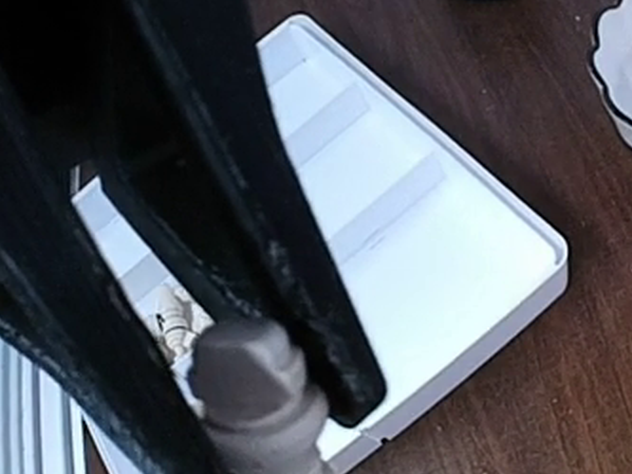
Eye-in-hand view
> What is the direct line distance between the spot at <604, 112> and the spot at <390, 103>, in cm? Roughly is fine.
14cm
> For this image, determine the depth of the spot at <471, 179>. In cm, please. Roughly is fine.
35cm
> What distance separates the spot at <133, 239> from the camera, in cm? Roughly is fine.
45cm
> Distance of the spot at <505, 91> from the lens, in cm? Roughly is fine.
40cm
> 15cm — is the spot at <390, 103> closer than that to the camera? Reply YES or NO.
NO
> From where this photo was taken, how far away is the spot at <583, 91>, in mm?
382mm
